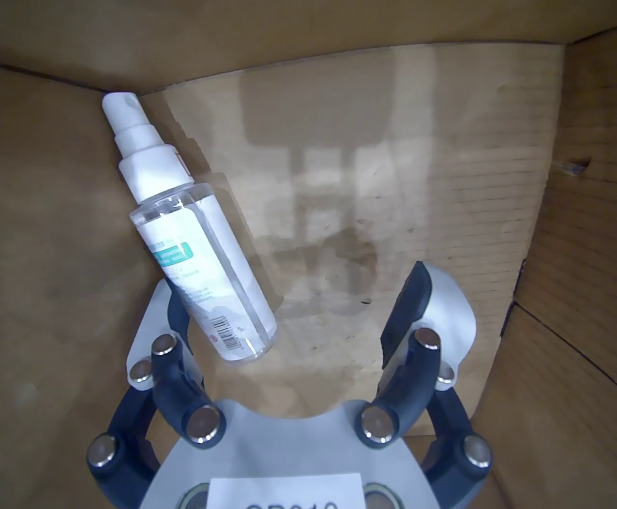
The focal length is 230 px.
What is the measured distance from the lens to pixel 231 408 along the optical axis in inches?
2.41

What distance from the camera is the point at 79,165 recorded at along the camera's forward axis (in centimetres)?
9.1

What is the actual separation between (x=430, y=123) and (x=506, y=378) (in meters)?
0.190

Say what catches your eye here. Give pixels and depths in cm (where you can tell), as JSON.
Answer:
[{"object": "spray bottle", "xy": [202, 251], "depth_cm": 11.1}, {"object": "box", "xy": [570, 192]}]

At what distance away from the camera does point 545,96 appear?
108 mm

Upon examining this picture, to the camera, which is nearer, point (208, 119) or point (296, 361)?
point (208, 119)

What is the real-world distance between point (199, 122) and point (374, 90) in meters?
0.092

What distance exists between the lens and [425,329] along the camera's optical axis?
0.079 meters

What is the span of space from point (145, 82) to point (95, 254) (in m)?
0.083

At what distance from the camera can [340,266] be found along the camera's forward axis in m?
0.149

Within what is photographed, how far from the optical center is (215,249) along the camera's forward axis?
114 mm

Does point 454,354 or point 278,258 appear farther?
point 278,258

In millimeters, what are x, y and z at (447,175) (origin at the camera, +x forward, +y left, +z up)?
(126, -75, 42)

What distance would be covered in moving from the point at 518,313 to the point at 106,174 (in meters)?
0.258

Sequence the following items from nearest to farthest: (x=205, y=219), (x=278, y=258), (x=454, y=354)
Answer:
(x=454, y=354) < (x=205, y=219) < (x=278, y=258)

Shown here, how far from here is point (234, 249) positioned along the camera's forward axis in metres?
0.122

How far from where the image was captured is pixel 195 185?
0.111 metres

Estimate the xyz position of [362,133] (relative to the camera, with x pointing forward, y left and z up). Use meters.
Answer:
(0.120, -0.028, 0.062)
